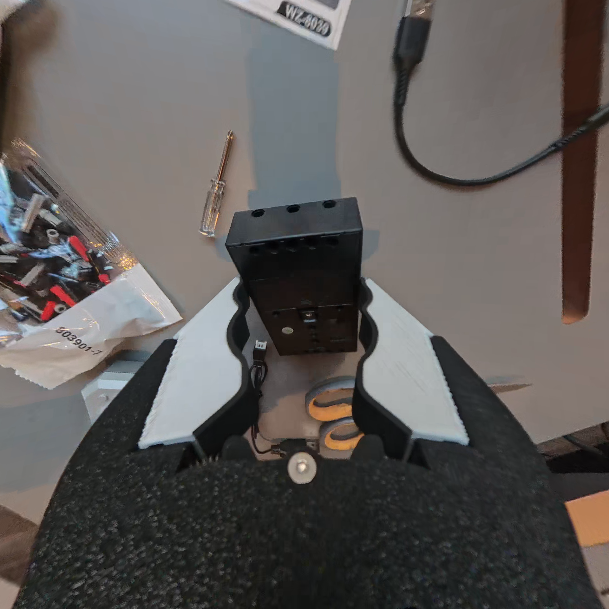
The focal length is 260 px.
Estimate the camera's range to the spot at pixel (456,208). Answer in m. 0.170 m or so.
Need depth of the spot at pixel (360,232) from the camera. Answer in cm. The camera is 9.9 cm from the spot at pixel (360,232).
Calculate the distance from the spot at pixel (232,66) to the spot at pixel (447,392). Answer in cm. I get 17.7 cm.
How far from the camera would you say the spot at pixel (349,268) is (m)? Somewhere near 0.112 m.
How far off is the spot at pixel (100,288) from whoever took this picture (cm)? It's about 16.8 cm away.
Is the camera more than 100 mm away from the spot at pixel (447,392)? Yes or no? No
